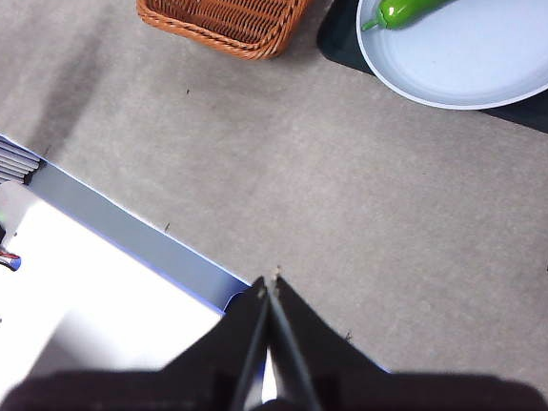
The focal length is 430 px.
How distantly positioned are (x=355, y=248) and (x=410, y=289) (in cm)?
5.7

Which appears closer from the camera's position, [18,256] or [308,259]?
[308,259]

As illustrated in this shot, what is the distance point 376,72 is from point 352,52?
0.063 meters

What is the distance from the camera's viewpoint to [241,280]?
16.38 inches

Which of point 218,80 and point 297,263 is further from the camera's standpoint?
point 218,80

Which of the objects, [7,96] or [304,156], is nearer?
[304,156]

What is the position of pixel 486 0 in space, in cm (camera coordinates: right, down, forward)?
(19.0, -18.3, 38.7)

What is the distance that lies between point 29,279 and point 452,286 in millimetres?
484

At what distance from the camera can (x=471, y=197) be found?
356 mm

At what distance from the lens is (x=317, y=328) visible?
0.096 m

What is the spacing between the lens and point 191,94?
493mm

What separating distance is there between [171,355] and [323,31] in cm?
37.5

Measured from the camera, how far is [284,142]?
434 millimetres

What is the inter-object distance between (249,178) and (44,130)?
1.035 feet

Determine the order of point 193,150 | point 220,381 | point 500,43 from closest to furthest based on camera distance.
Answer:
point 220,381
point 500,43
point 193,150

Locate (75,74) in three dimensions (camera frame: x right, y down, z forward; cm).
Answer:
(-26.5, -17.5, 57.4)

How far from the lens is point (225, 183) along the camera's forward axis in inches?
17.60

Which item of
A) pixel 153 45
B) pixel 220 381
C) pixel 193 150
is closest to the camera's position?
pixel 220 381

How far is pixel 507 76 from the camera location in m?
0.363

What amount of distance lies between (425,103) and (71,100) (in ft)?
1.459

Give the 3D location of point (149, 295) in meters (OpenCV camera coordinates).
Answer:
(-0.143, 0.103, 0.493)

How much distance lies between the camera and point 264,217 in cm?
42.1

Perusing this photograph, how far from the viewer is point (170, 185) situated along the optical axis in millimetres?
472
